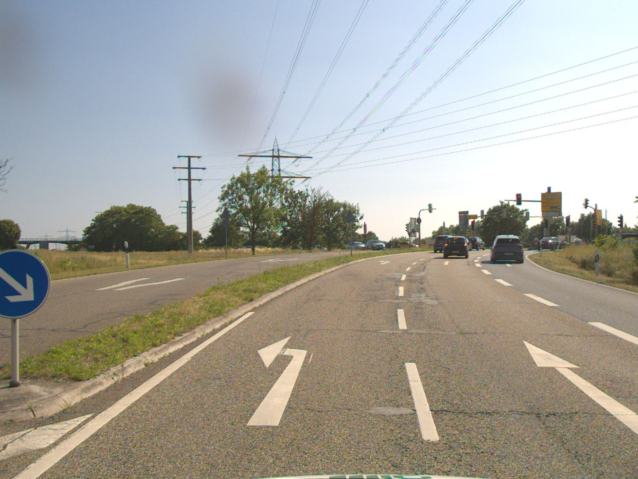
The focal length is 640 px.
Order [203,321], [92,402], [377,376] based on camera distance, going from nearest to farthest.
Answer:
[92,402]
[377,376]
[203,321]

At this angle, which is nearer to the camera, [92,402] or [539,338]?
[92,402]

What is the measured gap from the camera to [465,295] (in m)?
16.8

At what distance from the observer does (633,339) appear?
971cm

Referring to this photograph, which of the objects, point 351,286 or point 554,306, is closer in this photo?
point 554,306

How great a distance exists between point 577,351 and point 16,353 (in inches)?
294

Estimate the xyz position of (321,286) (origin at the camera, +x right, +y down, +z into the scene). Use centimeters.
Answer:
(8, 136, 1950)

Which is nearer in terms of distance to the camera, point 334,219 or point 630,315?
point 630,315

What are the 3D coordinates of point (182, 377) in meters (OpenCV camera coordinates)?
(-1.49, 1.43, 7.09)

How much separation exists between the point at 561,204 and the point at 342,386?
73.7 metres

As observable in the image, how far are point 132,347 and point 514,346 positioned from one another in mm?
5181

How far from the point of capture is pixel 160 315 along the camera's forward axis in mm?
11230

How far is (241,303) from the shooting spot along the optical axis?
13.4 m

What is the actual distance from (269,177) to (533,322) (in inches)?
1762

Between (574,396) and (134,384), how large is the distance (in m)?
4.41

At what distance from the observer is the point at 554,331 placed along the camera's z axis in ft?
34.6

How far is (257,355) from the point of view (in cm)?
834

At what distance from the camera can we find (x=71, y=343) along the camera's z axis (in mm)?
9329

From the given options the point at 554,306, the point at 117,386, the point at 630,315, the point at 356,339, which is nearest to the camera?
the point at 117,386

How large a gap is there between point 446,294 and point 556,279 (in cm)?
807

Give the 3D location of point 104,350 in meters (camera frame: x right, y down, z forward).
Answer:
(-2.58, 1.27, 7.87)

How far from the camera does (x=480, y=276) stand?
24608 mm

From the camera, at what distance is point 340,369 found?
7.48 meters
